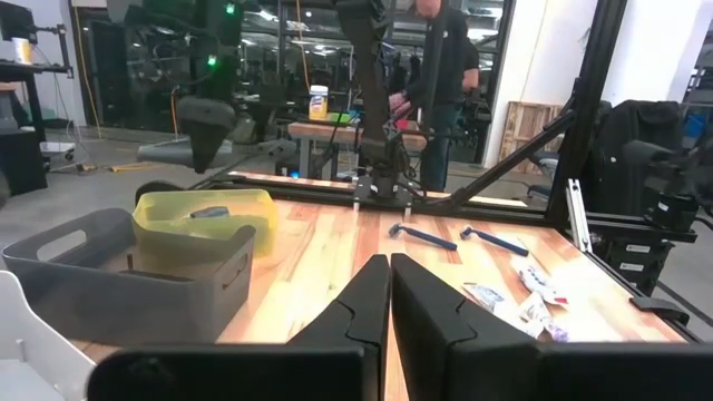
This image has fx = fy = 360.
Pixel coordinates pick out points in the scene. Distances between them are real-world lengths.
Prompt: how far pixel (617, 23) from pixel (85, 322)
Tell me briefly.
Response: Around 87.8 cm.

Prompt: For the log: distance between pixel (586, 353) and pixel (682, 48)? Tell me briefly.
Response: Somewhere around 447.4 cm.

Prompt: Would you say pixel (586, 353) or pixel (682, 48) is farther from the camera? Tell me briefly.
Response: It would be pixel (682, 48).

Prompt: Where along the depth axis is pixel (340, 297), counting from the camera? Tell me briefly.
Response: Approximately 7.7 cm.

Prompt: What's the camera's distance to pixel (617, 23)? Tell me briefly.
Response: I'd say 62.8 cm.

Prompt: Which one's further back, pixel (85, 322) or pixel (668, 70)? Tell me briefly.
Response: That would be pixel (668, 70).

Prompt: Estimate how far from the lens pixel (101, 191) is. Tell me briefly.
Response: Roughly 314.4 cm from the viewpoint.

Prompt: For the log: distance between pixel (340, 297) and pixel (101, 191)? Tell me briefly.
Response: Just about 381.1 cm.

